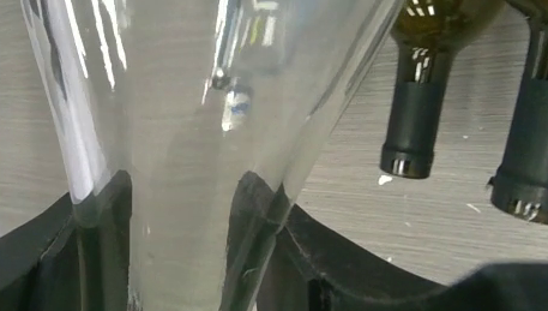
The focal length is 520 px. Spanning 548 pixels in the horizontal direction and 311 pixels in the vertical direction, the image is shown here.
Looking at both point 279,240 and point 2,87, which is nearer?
point 279,240

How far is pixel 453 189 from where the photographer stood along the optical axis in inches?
15.89

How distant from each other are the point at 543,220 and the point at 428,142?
0.332ft

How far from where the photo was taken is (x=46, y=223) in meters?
0.097

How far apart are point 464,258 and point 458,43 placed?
176 mm

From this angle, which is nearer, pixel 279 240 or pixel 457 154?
pixel 279 240

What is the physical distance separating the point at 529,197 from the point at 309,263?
0.166 meters

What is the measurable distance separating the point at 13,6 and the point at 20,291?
27.55 inches

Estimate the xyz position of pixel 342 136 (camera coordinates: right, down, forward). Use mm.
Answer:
(54, -16, 440)

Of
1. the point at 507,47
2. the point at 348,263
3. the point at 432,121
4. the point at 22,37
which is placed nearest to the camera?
the point at 348,263

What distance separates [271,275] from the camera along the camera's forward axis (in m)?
0.112

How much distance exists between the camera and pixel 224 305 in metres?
0.114

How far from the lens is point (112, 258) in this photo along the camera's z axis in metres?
0.109

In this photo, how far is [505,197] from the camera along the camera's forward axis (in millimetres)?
230

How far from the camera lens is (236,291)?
114 millimetres

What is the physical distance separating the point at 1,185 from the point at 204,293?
72.0 centimetres

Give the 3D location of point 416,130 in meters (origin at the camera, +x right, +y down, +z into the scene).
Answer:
(0.080, -0.015, 0.315)

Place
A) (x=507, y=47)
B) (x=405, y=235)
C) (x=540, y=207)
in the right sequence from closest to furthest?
(x=540, y=207) → (x=507, y=47) → (x=405, y=235)

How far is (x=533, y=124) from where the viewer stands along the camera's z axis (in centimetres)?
21.8

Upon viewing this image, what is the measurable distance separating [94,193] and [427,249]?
34.4cm

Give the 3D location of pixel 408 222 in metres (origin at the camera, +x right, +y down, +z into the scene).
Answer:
(0.100, 0.051, 0.423)

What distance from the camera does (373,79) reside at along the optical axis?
1.381ft
